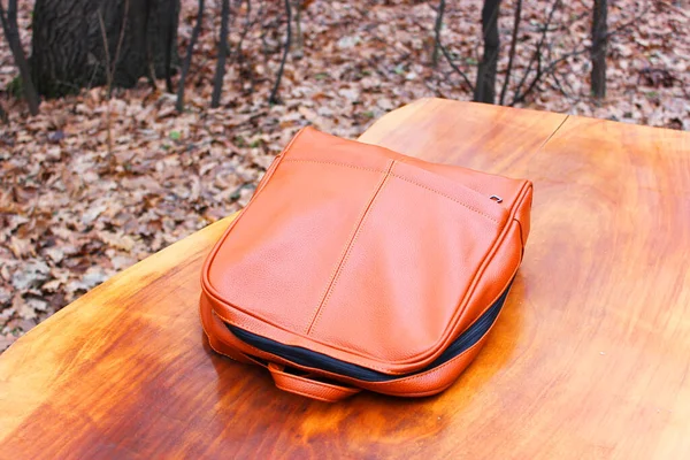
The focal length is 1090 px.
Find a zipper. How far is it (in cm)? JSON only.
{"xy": [368, 373], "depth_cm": 106.2}
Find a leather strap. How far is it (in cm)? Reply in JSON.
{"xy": [309, 385], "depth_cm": 107.6}
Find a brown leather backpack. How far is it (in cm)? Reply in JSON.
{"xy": [363, 270], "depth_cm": 112.3}
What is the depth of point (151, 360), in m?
1.144
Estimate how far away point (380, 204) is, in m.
1.172
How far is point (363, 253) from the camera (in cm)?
113.4
